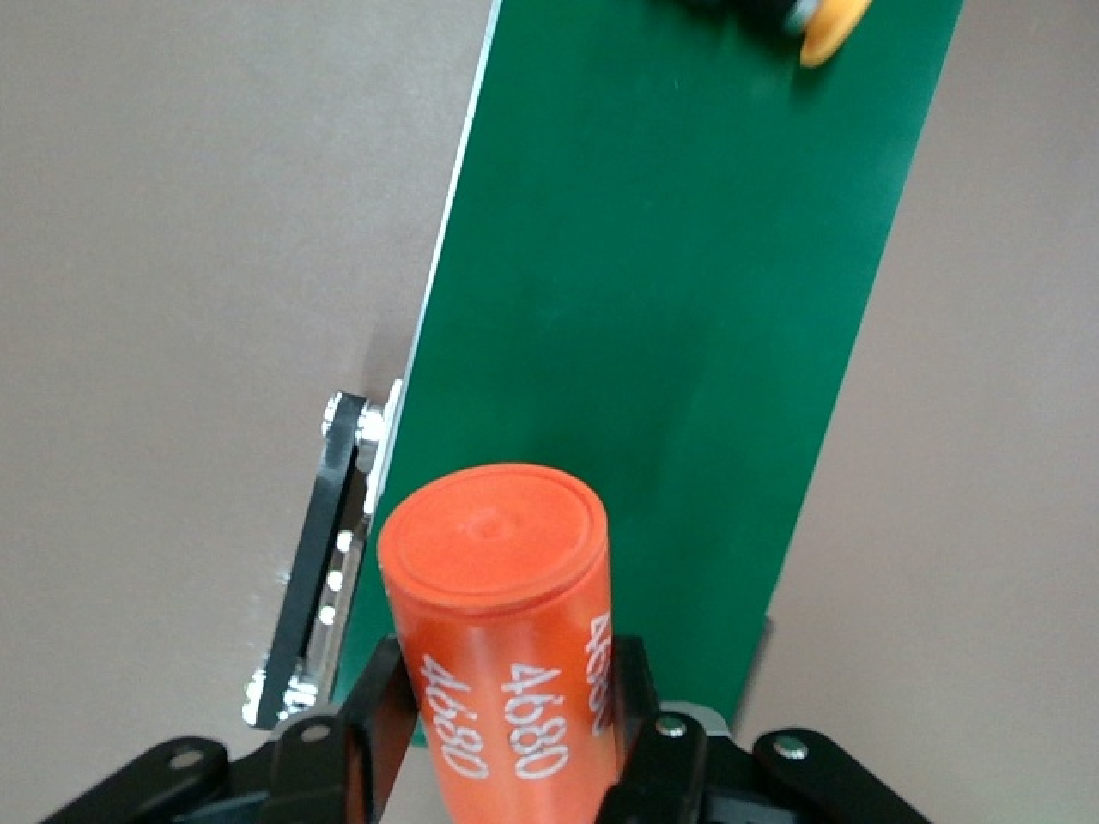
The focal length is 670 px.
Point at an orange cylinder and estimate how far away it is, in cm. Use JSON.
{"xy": [507, 644], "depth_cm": 12.0}
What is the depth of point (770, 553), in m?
0.242
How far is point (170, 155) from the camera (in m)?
0.262
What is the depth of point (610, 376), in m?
0.226
